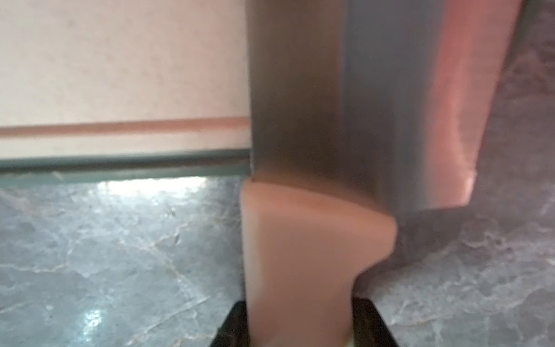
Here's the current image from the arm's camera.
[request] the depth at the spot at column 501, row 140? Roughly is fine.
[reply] ~73 mm.
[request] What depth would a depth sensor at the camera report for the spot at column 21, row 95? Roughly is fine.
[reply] ~69 mm.
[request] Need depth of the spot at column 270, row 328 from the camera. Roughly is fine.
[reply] ~78 mm.
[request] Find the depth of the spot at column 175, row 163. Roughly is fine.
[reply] ~79 mm.
